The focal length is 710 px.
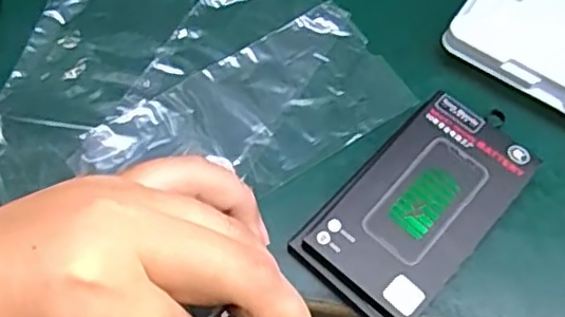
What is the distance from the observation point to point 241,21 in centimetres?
51.0

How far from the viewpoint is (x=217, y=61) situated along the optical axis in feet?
1.608

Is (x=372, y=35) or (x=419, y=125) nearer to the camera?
(x=419, y=125)

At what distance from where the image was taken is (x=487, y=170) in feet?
1.406

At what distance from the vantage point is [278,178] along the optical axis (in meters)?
0.457

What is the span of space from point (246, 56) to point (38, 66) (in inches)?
5.75

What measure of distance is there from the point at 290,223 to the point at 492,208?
0.120 meters

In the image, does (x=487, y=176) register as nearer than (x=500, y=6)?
Yes

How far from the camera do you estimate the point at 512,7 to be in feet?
1.595

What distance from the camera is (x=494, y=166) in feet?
1.411

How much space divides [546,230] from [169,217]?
309mm

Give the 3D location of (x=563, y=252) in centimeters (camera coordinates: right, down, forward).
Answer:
(17.1, 5.7, 43.7)

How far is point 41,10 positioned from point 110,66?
0.073 metres

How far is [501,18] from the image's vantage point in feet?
1.574

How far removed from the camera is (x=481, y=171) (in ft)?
1.404

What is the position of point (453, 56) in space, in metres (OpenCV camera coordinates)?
(0.115, -0.069, 0.482)

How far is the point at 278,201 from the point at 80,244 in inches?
10.54

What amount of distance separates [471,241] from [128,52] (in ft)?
0.864

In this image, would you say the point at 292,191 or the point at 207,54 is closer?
the point at 292,191

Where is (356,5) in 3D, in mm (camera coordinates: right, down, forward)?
(53, -110, 514)

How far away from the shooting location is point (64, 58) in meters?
0.496
